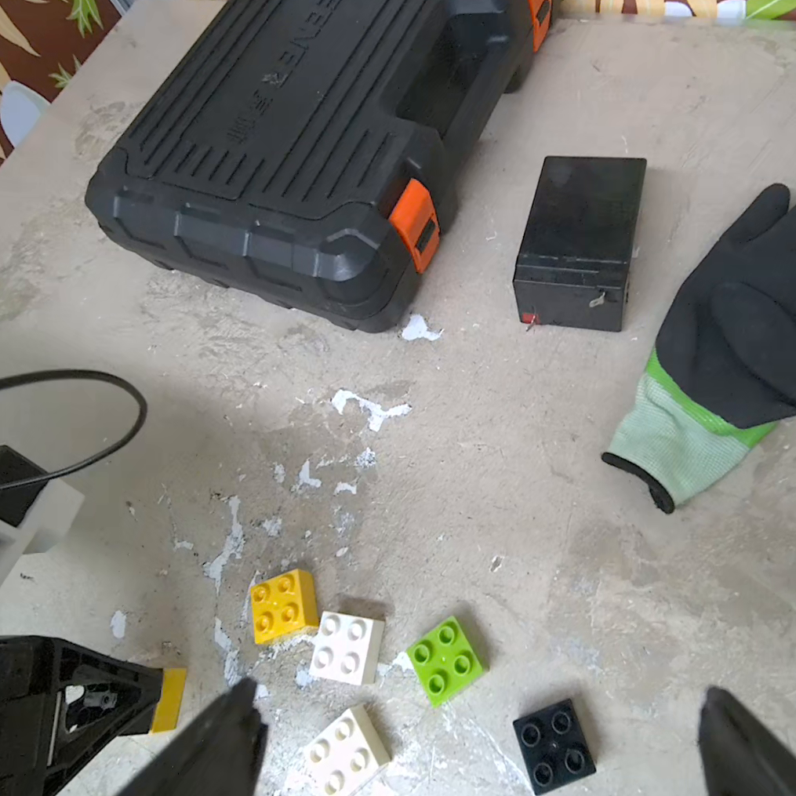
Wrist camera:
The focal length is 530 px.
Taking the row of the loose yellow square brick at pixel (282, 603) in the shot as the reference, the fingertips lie below it.
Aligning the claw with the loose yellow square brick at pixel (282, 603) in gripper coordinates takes 11 cm to the left and 14 cm down.
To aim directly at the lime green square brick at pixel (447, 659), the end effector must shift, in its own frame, down.
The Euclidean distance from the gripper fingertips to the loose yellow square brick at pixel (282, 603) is 25 cm.
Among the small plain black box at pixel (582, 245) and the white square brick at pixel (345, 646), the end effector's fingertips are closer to the white square brick.
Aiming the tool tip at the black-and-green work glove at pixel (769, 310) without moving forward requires 17 cm to the right and 0 cm up.
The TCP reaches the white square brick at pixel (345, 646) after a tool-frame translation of 7 cm to the left, 15 cm down and 15 cm forward.
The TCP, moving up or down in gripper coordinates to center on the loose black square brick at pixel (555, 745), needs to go 16 cm down.
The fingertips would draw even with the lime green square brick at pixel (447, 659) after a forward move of 14 cm.
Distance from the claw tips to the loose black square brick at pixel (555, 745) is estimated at 20 cm.
